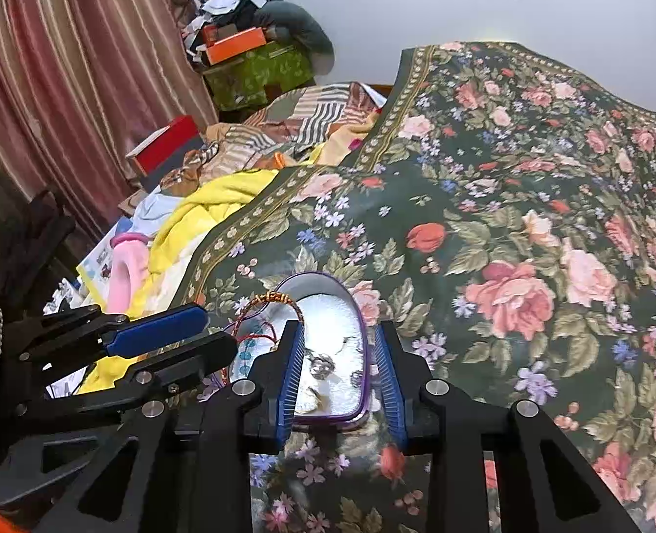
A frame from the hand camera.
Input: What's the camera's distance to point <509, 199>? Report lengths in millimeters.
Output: Point <509, 199> sits about 224 mm away.
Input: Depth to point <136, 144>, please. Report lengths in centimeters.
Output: Approximately 131.3 cm.
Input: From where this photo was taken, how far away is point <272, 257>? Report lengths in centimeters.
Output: Approximately 24.9 cm.
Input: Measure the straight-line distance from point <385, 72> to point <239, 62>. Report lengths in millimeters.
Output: About 730 mm, straight-line.
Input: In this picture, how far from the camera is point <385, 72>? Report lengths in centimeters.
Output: Around 129.7 cm.
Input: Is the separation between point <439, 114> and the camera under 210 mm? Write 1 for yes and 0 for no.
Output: 0
